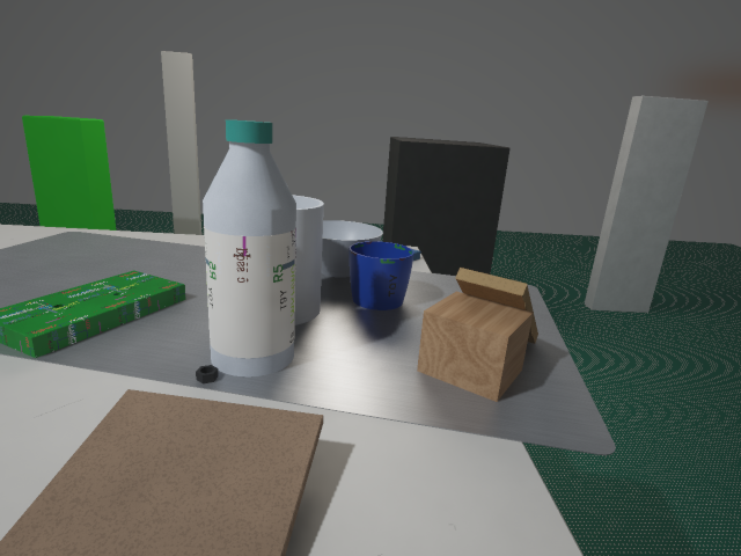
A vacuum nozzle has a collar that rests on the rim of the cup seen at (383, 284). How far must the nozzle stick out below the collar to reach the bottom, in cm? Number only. 5.3
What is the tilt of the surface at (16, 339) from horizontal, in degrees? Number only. 89
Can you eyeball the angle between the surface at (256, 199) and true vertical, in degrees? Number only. 28
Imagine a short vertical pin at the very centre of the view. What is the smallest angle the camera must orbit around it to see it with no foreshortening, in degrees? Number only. 19
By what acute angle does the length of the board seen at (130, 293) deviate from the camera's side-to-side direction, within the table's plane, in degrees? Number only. 64
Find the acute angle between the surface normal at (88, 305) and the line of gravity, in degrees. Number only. 0
